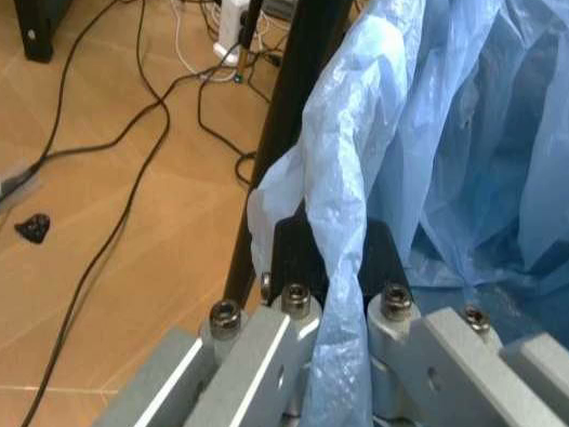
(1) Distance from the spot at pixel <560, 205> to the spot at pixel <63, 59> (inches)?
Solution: As the crow flies, the spot at pixel <63, 59> to the spot at pixel <560, 205> is 44.5 inches.
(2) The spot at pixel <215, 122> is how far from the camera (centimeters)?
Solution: The spot at pixel <215, 122> is at a depth of 98.9 centimeters.
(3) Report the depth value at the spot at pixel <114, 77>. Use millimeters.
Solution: The spot at pixel <114, 77> appears at a camera distance of 982 millimeters.
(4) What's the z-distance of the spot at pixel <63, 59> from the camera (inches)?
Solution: Relative to the camera, the spot at pixel <63, 59> sits at a depth of 38.2 inches.
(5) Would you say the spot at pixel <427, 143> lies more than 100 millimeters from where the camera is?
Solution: Yes.
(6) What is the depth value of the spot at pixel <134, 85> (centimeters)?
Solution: The spot at pixel <134, 85> sits 98.5 centimeters from the camera.
